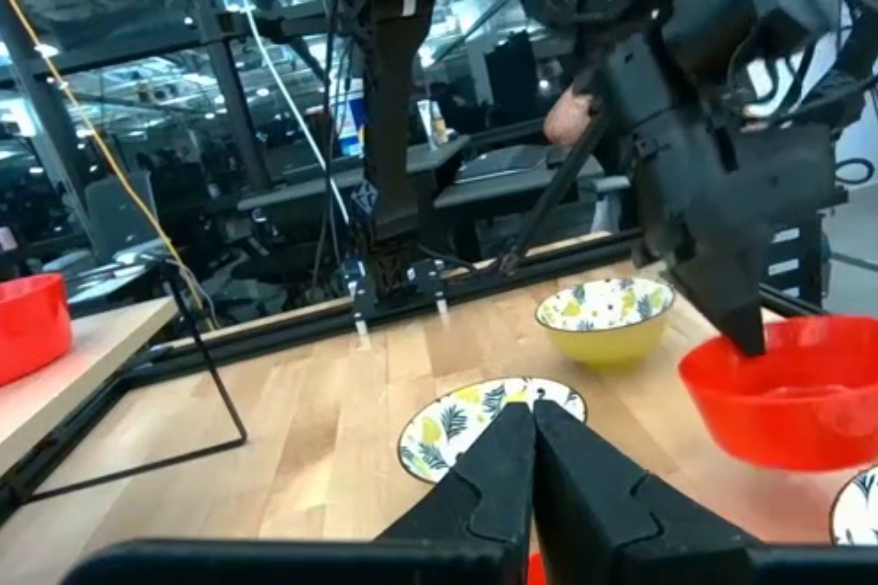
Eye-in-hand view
(1) Must the jaws be moved left so they line up with the red mini bowl at (807, 408)?
Solution: nope
(2) Along the gripper's axis, how far is the red mini bowl at (807, 408) ahead of the jaws? Answer in a sentence.
Solution: The remaining forward travel before the fingers are even with the red mini bowl at (807, 408) is 5.1 in.
